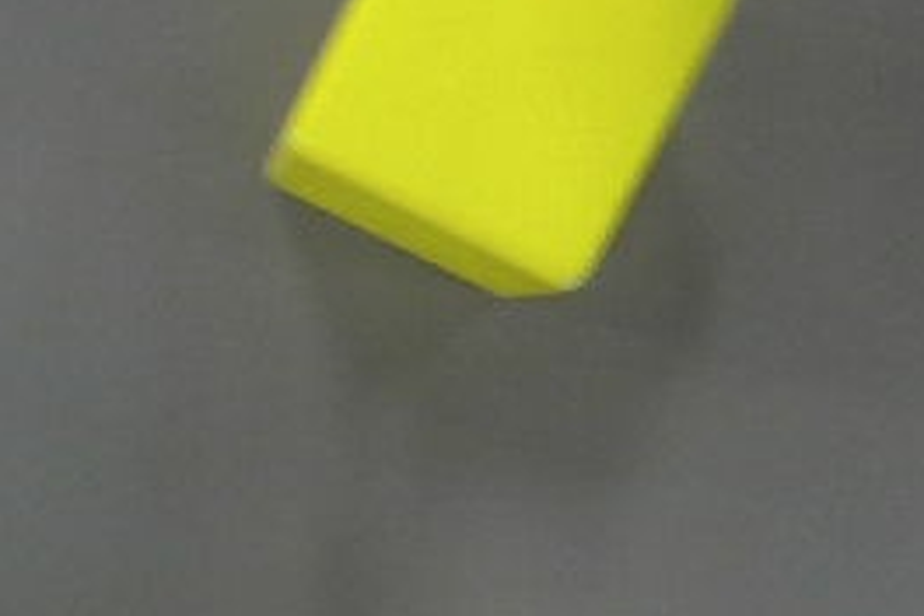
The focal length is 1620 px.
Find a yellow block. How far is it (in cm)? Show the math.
Location: (516, 54)
Edges: (351, 1), (653, 156)
Size in the image = sqrt((653 - 351)^2 + (156 - 1)^2) = 339 px
Real size ≈ 4.9 cm
Depth = focal length * real size / size in the image = 1620 * 4.9 / 339 = 23.4 cm
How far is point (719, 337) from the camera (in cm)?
28.9
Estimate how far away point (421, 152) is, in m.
0.23
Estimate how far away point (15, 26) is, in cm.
27.5
